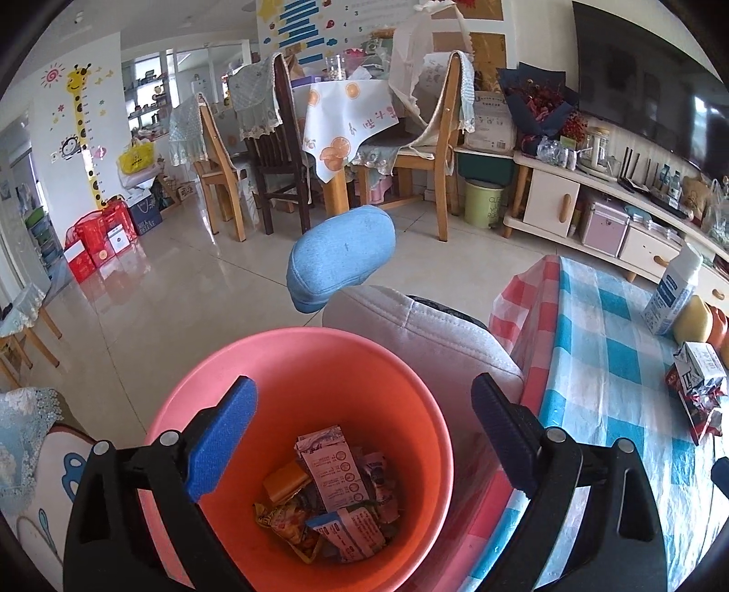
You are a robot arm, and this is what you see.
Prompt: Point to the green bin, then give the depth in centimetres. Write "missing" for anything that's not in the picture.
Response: <483, 201>, 129 centimetres

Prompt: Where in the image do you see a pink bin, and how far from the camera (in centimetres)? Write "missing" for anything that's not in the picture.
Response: <237, 364>, 21 centimetres

